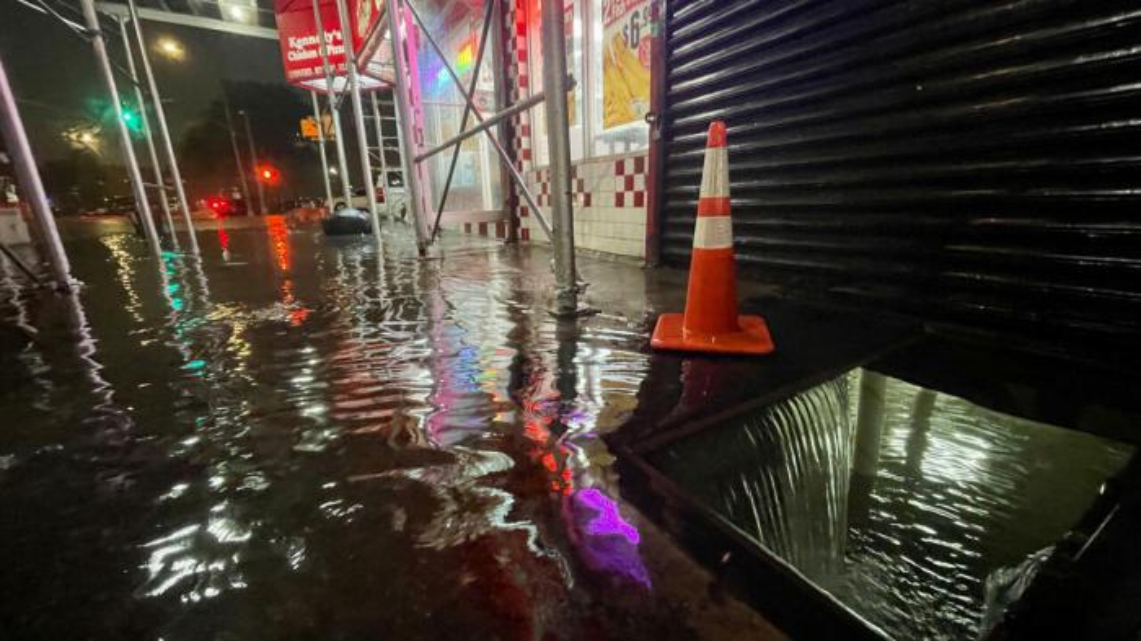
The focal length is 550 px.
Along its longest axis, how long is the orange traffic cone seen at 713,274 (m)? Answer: 0.73 meters.
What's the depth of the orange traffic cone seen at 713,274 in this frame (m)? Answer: 1.72 meters.
